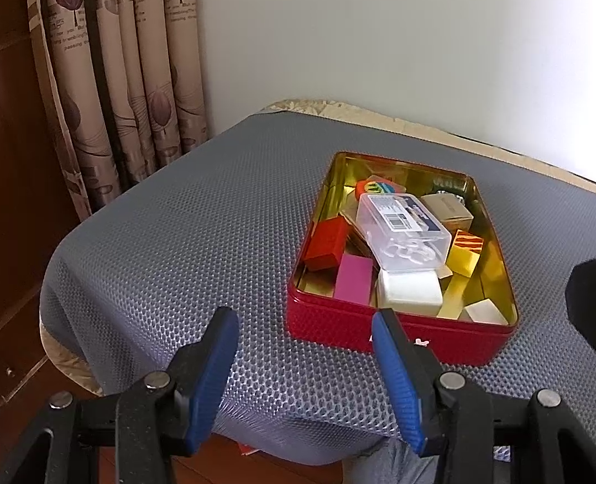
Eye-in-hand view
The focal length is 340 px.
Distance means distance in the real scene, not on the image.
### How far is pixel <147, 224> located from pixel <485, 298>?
14.5 inches

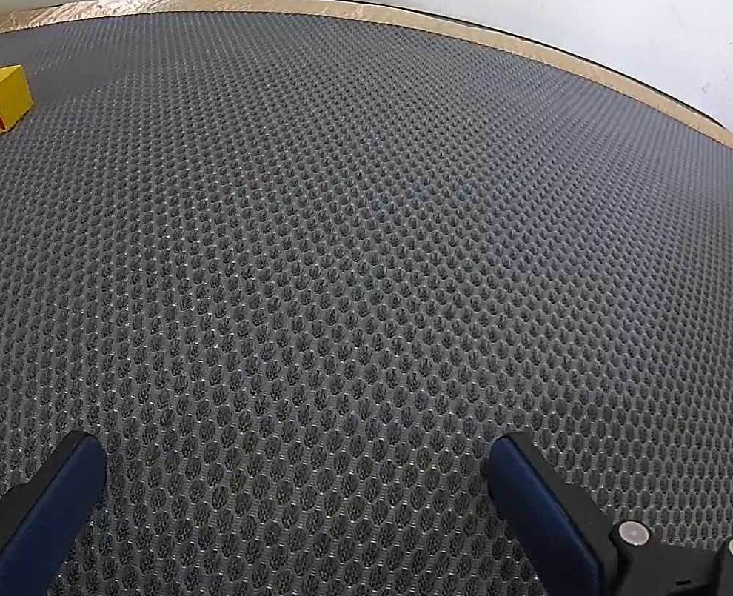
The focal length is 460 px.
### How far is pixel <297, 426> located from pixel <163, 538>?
1.8 inches

